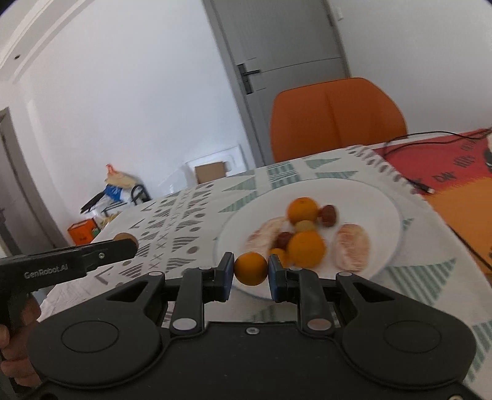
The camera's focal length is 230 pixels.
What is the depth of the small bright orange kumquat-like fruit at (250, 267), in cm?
12.9
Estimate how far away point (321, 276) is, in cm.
21.3
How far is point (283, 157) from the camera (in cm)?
69.3
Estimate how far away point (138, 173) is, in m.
1.848
